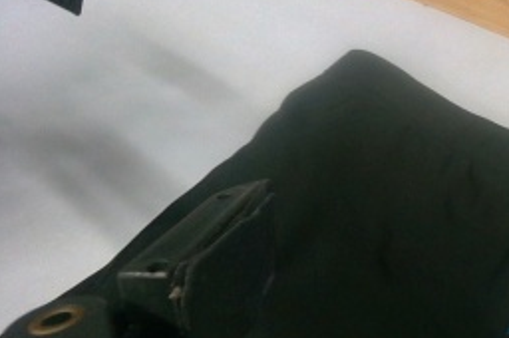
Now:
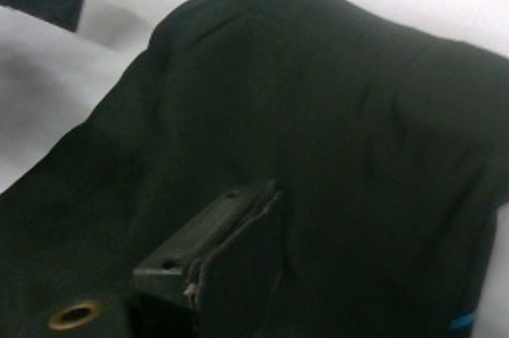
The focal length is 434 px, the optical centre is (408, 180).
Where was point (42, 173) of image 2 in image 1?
[201, 193]
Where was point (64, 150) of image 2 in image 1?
[216, 177]
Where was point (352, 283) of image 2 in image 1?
[438, 295]
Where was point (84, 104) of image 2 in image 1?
[224, 143]
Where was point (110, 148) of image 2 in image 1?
[252, 179]
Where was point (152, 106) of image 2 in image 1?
[283, 151]
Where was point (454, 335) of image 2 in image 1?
out of view
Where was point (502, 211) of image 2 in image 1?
out of view
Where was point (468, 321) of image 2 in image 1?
out of view
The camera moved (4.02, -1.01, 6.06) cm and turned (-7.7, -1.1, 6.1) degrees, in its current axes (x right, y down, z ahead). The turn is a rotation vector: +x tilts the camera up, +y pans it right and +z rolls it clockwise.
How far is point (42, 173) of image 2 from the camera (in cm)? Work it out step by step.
In image 1: (201, 193)
Lens distortion: small
Corrected for the turn = (201, 193) rotated by (7.7, 1.1, -6.1) degrees = (210, 156)
Disparity in x = 210 − 42 = 168 px
Pixels from centre = 210 − 408 = -198 px
Depth = (focal length × move right − pixels from centre × move ahead) ÷ disparity = (434 × 4.02 − (-198) × 6.06) ÷ 168 = (1744.68 − (-1199.88)) ÷ 168 = 2944.56 ÷ 168 = 17.5 cm
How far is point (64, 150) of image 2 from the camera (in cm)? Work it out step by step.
In image 1: (216, 177)
Lens distortion: small
Corrected for the turn = (216, 177) rotated by (7.7, 1.1, -6.1) degrees = (222, 139)
Disparity in x = 222 − 64 = 158 px
Pixels from centre = 222 − 408 = -186 px
Depth = (focal length × move right − pixels from centre × move ahead) ÷ disparity = (434 × 4.02 − (-186) × 6.06) ÷ 158 = (1744.68 − (-1127.16)) ÷ 158 = 2871.84 ÷ 158 = 18.2 cm
